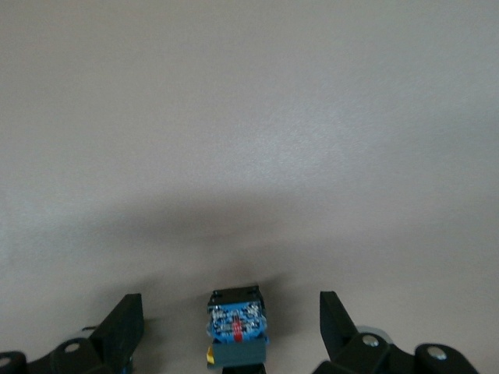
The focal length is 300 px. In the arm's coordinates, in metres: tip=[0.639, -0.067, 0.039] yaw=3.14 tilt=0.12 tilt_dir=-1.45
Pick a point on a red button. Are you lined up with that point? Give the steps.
Red button: at (236, 326)
Where the gripper would land: (236, 274)
Error right in the image ≈ 0.002 m
Error up in the image ≈ -0.023 m
Image right, in the arm's axes = (cos(yaw), sin(yaw)) = (cos(3.14), sin(3.14)) = (-1.000, 0.002)
Image up, in the arm's axes = (-sin(yaw), cos(yaw)) = (-0.002, -1.000)
Move = error right × image right + error up × image up = 0.002 × (-1.000, 0.002) + (-0.023) × (-0.002, -1.000) = (-0.002, 0.023) m
Goal = tip + move = (0.639, -0.067) + (-0.002, 0.023) = (0.637, -0.044) m
Distance to move = √((-0.002)² + 0.023²) = 0.023 m
Lined up (within 0.02 m)? 0.023 ≥ 0.02, so no
